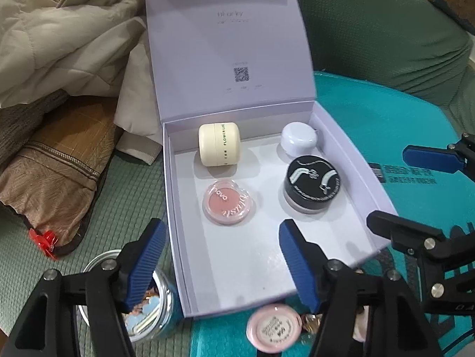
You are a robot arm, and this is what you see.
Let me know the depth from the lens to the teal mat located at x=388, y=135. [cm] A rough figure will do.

About 32 centimetres from the camera.

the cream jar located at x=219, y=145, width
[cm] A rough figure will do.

Maybe 5 centimetres.

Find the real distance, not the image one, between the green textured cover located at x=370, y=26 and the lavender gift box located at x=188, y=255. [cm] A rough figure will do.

approx 61 centimetres

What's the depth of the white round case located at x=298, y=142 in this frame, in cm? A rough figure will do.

The depth is 26 centimetres.

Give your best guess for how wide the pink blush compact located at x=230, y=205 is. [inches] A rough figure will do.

Around 2 inches across.

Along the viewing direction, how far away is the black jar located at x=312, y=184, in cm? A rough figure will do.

That's 22 centimetres.

